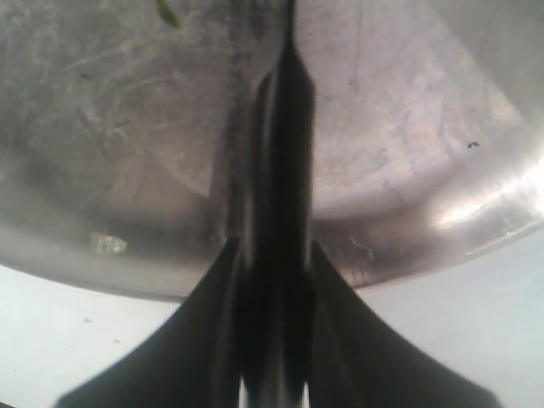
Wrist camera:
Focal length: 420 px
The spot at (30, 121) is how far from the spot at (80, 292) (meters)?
0.06
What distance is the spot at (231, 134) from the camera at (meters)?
0.11
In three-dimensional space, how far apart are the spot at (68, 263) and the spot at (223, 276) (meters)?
0.06
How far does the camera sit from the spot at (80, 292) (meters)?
0.14
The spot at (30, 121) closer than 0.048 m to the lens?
No.
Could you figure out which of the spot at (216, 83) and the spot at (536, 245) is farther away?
spot at (536, 245)
